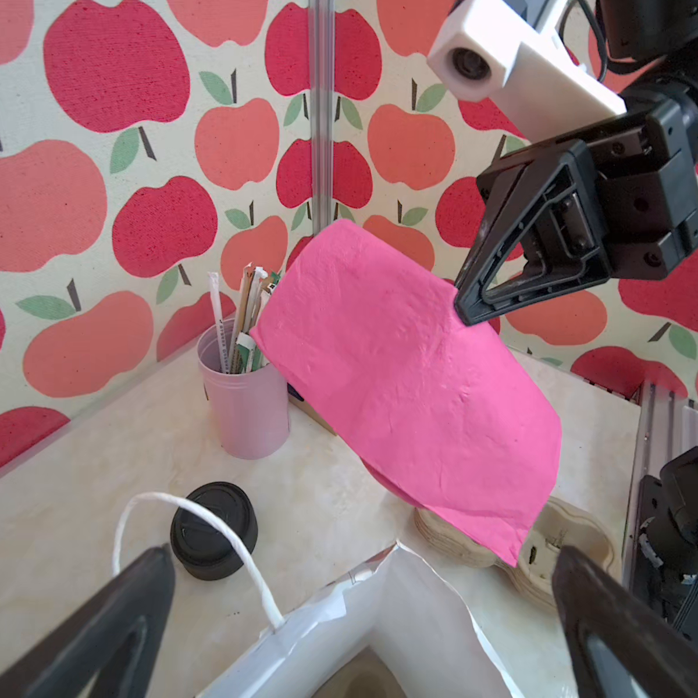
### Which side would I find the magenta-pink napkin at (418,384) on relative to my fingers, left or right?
Right.

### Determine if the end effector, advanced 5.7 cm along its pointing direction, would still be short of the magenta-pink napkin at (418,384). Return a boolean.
True

